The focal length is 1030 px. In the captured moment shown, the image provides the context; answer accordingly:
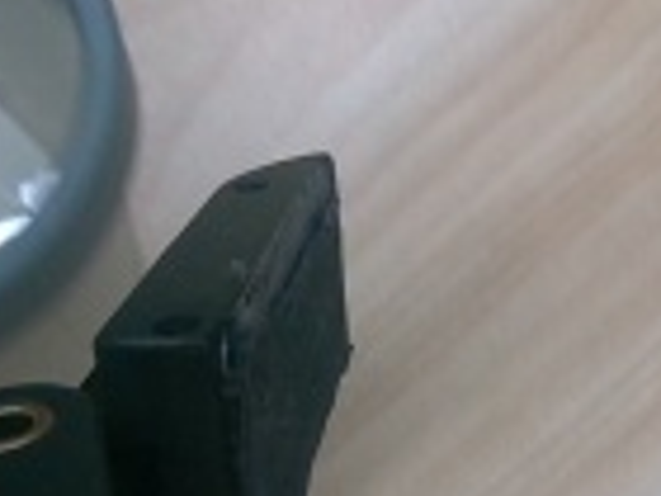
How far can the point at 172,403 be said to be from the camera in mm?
79

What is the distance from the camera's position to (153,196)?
226mm

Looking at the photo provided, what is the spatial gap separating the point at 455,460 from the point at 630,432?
0.038m

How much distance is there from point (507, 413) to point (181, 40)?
109mm

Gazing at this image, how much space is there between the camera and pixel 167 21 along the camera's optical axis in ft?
0.791

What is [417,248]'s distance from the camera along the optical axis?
0.224 metres

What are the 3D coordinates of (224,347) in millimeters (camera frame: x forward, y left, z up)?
(78, 7, -7)

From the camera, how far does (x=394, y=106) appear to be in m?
0.235

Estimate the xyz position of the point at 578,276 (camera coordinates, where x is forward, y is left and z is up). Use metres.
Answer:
(0.223, -0.055, -0.006)

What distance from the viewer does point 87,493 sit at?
7.2cm

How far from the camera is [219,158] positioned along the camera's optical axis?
23.1 centimetres

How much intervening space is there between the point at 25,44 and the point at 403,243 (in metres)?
0.091

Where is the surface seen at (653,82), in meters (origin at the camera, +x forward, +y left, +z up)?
(0.239, -0.078, 0.040)

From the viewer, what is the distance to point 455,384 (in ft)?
0.703

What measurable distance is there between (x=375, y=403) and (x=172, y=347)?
0.139 meters

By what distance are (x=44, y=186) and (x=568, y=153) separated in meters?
0.113

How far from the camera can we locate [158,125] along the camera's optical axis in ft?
0.761
